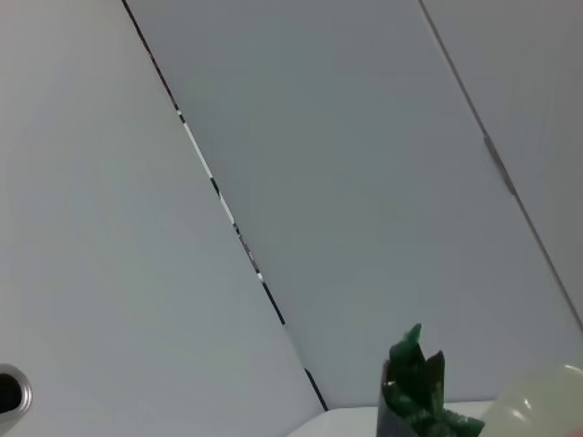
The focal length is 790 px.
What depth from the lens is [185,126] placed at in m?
0.941

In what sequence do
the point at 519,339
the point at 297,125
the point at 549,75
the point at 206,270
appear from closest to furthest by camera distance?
1. the point at 549,75
2. the point at 519,339
3. the point at 297,125
4. the point at 206,270

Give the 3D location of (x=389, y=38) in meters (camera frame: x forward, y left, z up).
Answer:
(0.637, -0.077, 0.143)

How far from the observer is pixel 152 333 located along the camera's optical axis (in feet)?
2.846

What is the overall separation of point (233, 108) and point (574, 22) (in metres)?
0.414

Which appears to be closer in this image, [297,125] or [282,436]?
[297,125]

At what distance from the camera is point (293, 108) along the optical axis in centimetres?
76.8

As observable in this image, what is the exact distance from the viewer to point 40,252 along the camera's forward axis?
82.7 centimetres

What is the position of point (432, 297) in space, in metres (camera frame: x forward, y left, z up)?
(0.719, -0.126, -0.071)

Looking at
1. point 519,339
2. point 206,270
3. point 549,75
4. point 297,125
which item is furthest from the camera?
point 206,270

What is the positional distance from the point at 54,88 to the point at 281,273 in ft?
1.073

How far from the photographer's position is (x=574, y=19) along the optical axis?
512 mm

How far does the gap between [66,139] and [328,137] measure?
308 mm

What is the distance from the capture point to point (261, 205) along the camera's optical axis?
0.882 m

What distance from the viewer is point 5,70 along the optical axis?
0.852m

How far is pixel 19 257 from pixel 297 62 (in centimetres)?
35.1

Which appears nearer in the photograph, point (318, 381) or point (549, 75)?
point (549, 75)

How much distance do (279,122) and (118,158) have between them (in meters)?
0.208

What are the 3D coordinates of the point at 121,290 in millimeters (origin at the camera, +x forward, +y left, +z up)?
(860, 186, -79)

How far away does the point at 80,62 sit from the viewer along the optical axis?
0.896m

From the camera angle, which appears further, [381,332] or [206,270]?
[206,270]

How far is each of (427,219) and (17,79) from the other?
0.472 meters

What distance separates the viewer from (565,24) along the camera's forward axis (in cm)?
51.8
